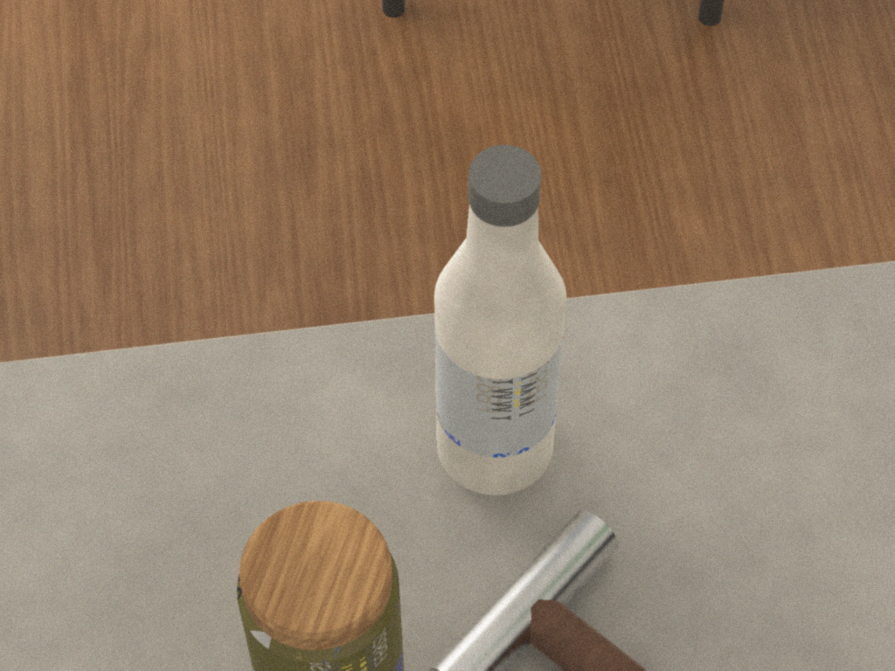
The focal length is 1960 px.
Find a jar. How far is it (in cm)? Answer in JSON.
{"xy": [320, 592], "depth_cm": 80.7}
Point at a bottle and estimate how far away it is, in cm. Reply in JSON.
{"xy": [499, 333], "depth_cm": 87.0}
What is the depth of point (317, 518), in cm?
82.5
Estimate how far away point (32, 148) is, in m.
2.260
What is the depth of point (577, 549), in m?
0.948
